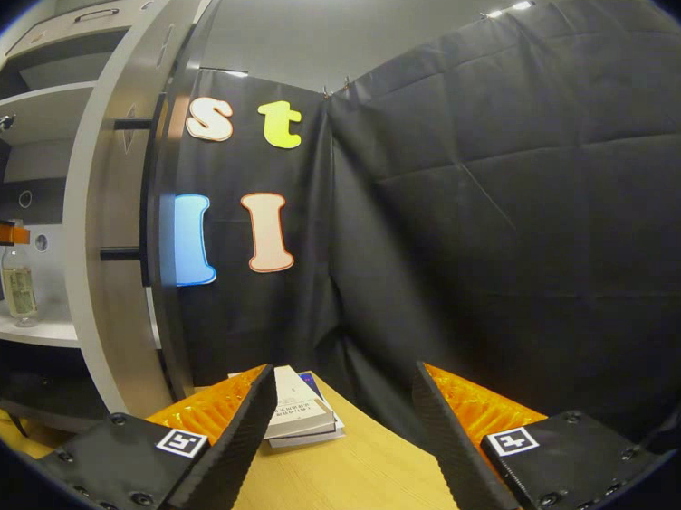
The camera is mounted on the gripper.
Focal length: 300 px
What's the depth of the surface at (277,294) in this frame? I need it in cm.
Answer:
105.5 centimeters
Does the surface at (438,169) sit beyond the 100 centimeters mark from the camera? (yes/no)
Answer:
No
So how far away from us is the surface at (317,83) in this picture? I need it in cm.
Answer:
126.7 centimeters
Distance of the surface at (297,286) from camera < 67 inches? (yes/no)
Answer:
Yes
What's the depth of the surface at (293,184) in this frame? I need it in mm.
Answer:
1129 millimeters
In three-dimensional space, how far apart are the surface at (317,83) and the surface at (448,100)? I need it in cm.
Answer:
86.0 centimeters
